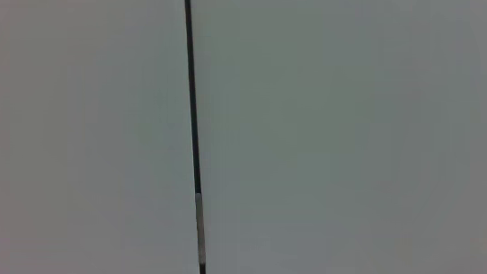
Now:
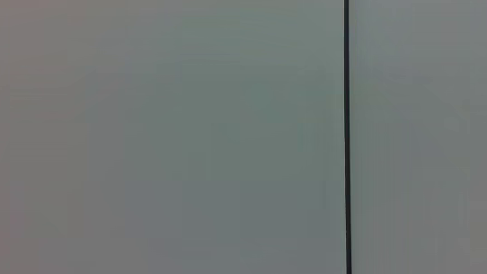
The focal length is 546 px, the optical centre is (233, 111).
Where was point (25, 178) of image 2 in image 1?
out of view
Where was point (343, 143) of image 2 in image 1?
[183, 12]
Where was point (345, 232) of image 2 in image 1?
[189, 120]
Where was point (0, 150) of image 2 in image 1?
out of view
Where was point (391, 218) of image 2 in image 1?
[240, 100]
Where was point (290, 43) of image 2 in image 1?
out of view
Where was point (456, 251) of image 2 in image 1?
[309, 130]
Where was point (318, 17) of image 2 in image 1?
out of view
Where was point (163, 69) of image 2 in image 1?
out of view
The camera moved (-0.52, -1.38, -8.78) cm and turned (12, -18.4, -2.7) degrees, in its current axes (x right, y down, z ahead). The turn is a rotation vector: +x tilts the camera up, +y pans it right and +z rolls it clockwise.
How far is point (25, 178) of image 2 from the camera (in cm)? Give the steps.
Same point in image 1: out of view, so can't triangulate
Depth by eye ~ 40.2 cm
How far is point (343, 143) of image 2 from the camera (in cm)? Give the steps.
Same point in image 1: (183, 12)
Lens distortion: small
Corrected for the turn = (183, 12) rotated by (-12, 18.4, 2.7) degrees = (363, 129)
Parallax in x = 363 - 343 = 20 px
Pixels from centre = 363 - 233 = 130 px
Depth = (focal length * move right - pixels from centre * move ahead) / parallax = (546 * (-0.52) - 130 * (-8.78)) / 20 = (-283.92 - (-1141.4)) / 20 = 857.48 / 20 = 42.9 cm
